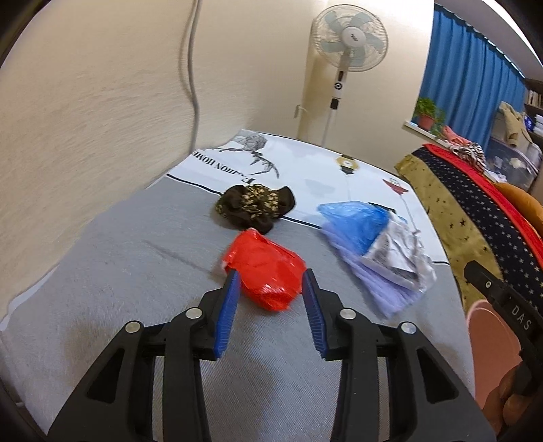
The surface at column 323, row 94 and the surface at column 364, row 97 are 28.9 centimetres apart.
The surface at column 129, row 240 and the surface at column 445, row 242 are 78.2 centimetres apart.
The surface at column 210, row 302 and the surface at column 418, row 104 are 189.4 centimetres apart.
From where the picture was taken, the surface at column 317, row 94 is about 124.4 centimetres away.
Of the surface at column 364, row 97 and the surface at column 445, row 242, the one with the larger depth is the surface at column 364, row 97.
